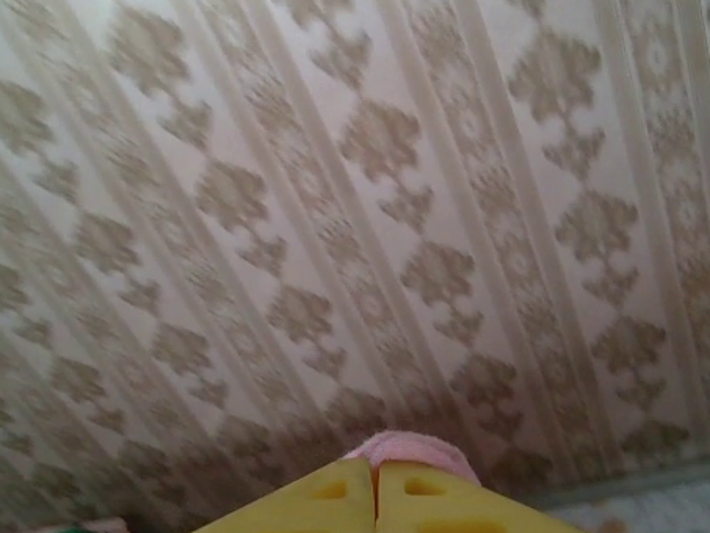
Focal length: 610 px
Q1. So how far away from us is the spot at 485,130 in this picture?
A1. It's 18.8 inches away.

Q2. Judge whether the spot at 610,367 lies more than 40 inches away from the camera. (yes/no)
A2. no

Q3. What's the range from the camera to the spot at 433,13?
A3. Roughly 17.1 inches.

Q4. what's the real distance the spot at 610,367 to the spot at 339,301
A4. I get 10.6 inches.

Q5. The spot at 339,301 — depth?
A5. 22.9 inches.

Q6. What's the distance from my viewpoint to the spot at 96,8?
A6. Somewhere near 18.2 inches.

Q7. Tell me which of the spot at 212,439 and the spot at 144,181 is more distant from the lens.
A7. The more distant is the spot at 212,439.

